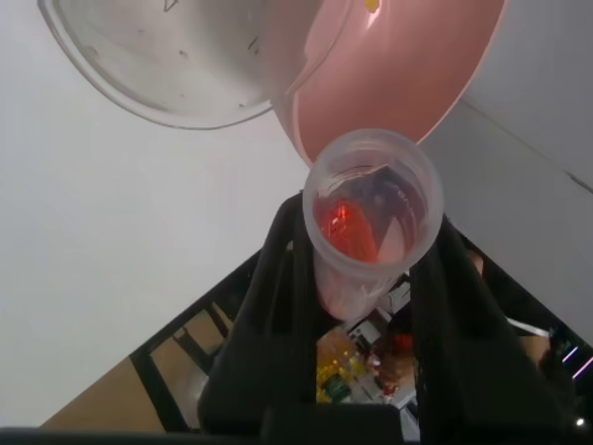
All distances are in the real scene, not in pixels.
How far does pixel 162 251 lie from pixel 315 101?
0.16 metres

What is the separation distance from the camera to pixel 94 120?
0.681 feet

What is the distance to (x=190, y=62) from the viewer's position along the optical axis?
215 mm

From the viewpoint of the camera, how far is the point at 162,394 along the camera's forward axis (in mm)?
818

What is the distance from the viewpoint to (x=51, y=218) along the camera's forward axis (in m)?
0.23

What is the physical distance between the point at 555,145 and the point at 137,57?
0.34 meters

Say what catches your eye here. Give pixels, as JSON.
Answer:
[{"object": "red tube", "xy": [372, 223]}]

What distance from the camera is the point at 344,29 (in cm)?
24.4

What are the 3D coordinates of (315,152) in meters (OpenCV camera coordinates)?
(0.011, -0.040, 0.228)

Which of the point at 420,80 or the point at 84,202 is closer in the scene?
the point at 84,202

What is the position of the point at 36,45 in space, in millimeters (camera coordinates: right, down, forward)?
(-106, -72, 172)

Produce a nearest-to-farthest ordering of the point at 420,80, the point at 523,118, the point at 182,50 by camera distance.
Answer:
the point at 182,50 → the point at 420,80 → the point at 523,118

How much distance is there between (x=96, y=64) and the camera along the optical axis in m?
0.19

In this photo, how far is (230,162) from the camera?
285 millimetres

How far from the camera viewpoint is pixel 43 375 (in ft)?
1.06

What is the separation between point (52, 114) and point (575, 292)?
46.3cm

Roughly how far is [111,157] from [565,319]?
457 mm

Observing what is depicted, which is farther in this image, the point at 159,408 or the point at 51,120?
the point at 159,408
